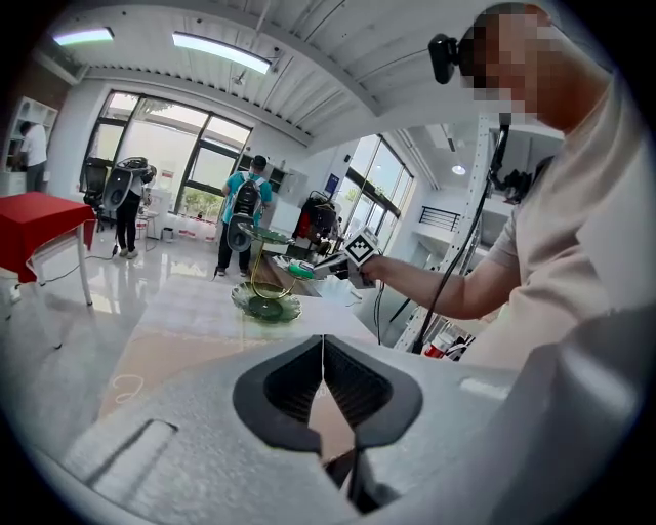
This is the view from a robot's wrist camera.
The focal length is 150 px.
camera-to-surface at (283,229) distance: 295 cm
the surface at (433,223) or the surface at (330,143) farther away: The surface at (433,223)
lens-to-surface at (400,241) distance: 573 cm
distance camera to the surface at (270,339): 40 cm
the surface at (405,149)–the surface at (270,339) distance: 639 cm
